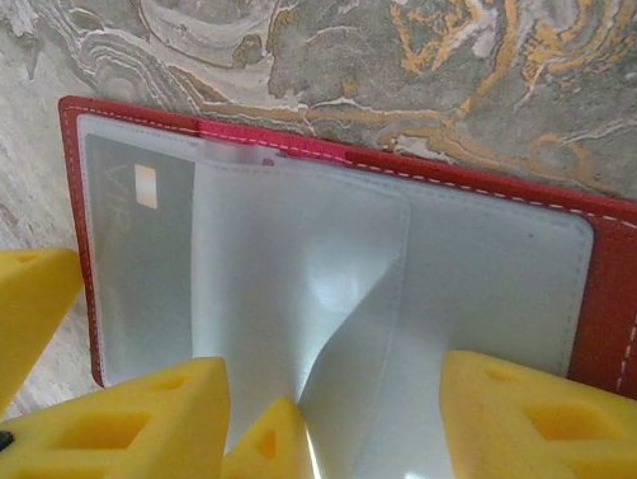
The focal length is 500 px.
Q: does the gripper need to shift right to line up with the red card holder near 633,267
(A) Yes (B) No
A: A
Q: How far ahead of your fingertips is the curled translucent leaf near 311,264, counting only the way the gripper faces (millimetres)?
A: 23 millimetres
